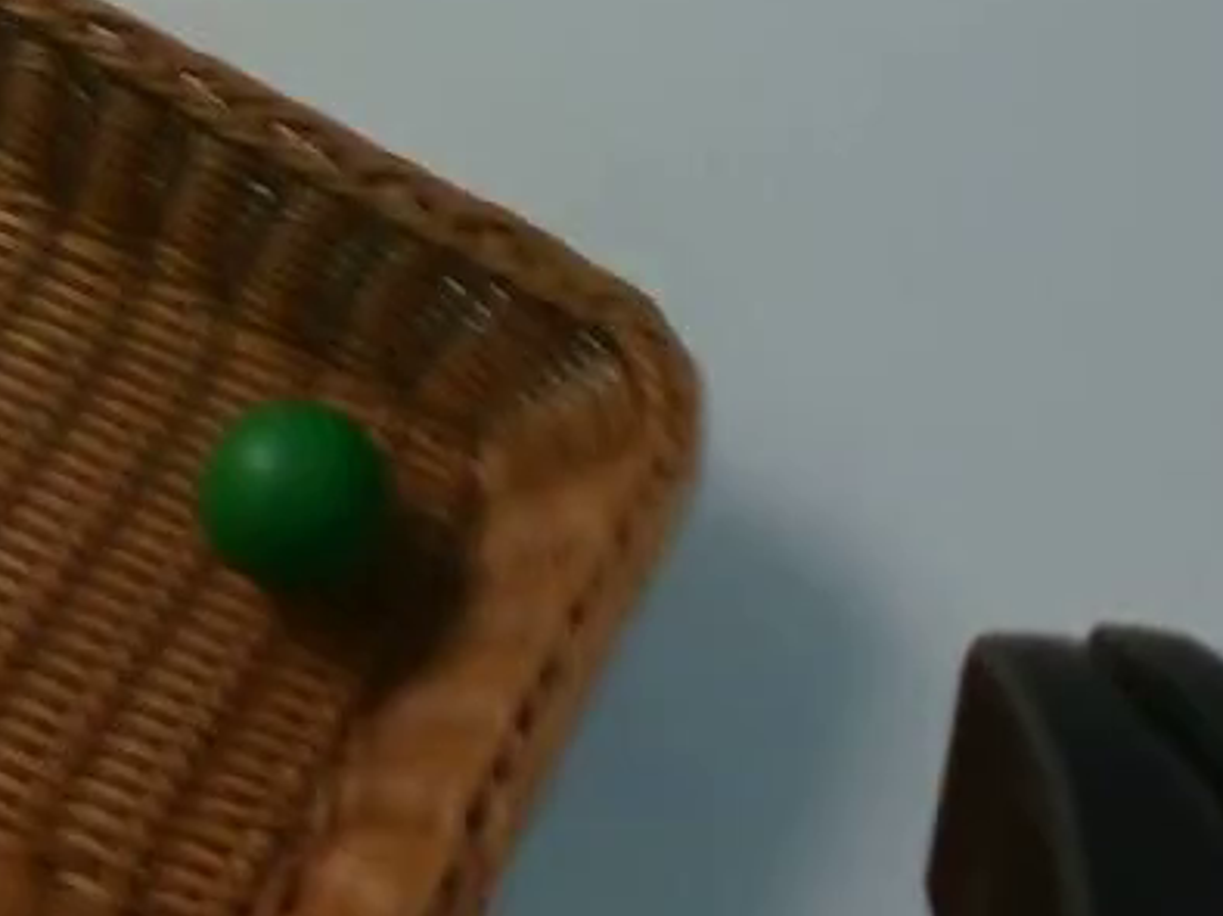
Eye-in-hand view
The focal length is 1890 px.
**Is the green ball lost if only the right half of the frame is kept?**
Yes

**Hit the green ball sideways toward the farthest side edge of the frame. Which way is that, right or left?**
Right

